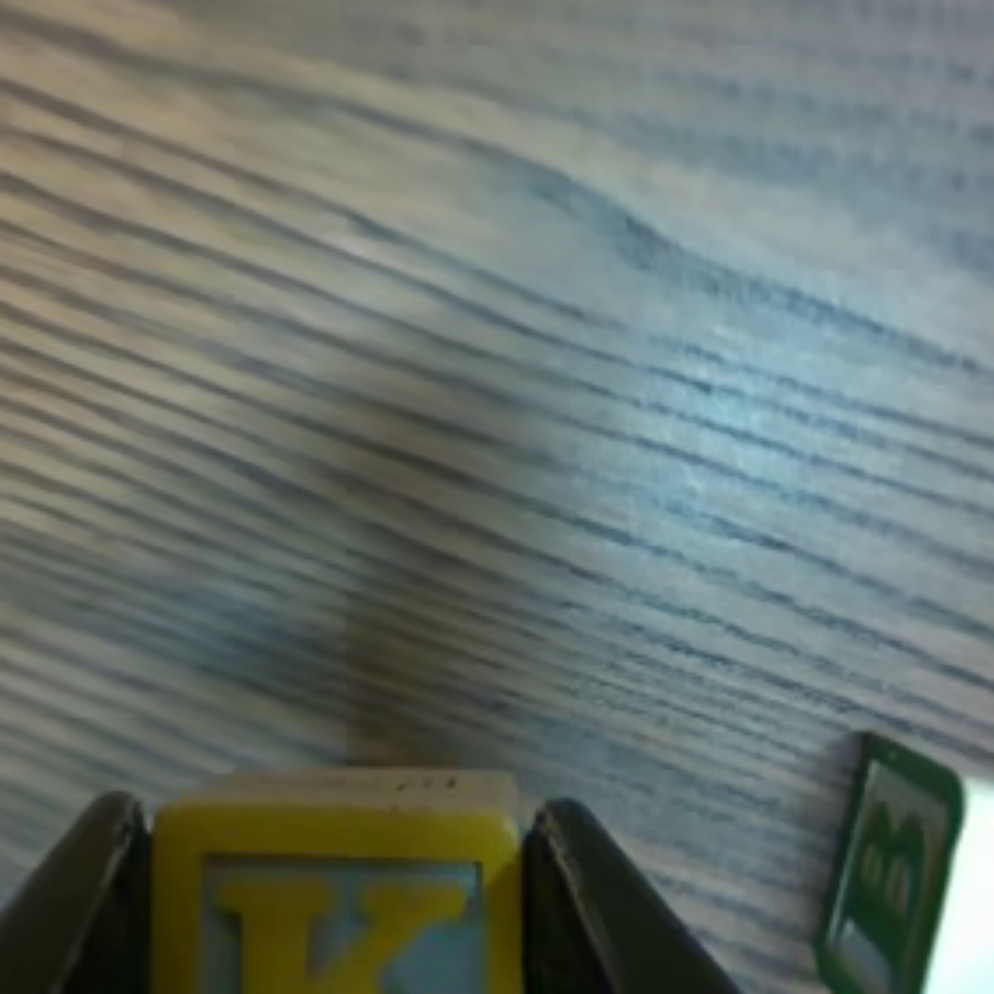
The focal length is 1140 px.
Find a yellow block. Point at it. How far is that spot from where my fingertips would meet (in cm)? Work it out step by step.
Where the fingertips would meet: pixel (334, 863), depth ≈ 9.5 cm
Yellow block: pixel (334, 873), depth ≈ 8.5 cm
Forward = object depth - fingertip depth = 8.5 - 9.5 = -1.0 cm
Right of the fingertips ≈ 0.0 cm
Down from the fingertips ≈ -0.3 cm
Total distance = sqrt(forward^2 + right^2 + down^2) = sqrt((-1.0)^2 + 0.0^2 + (-0.3)^2) = 1.0 cm
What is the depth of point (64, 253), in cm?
15.4
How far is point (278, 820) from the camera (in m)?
0.086
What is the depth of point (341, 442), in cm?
14.8
